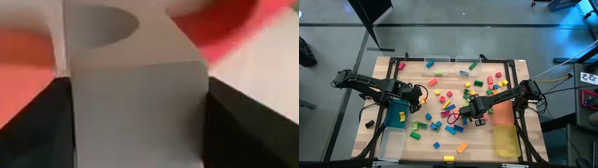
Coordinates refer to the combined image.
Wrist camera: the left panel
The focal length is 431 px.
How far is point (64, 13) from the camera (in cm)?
14.4
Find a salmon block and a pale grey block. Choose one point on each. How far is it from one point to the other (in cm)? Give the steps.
Salmon block: at (15, 78), depth ≈ 17.0 cm
Pale grey block: at (132, 99), depth ≈ 9.1 cm
Gap across the image ≈ 4.0 cm
Depth gap = 17.0 − 9.1 = 7.9 cm
Total distance = √(gap across the image² + depth gap²) = √(4.0² + 7.9²) = 8.9 cm
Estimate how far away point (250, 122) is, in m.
0.079
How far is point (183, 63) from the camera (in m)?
0.090
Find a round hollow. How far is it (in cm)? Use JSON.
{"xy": [106, 25], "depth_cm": 14.0}
